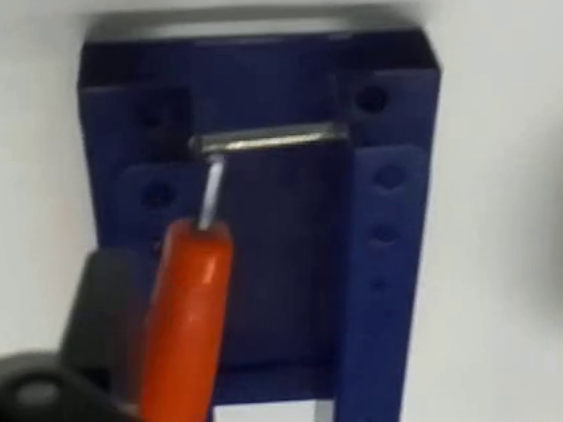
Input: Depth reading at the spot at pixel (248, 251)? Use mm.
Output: 352
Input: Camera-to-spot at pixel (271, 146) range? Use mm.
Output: 323
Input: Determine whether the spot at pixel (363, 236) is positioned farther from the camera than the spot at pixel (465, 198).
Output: No
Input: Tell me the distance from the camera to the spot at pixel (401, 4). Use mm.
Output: 329
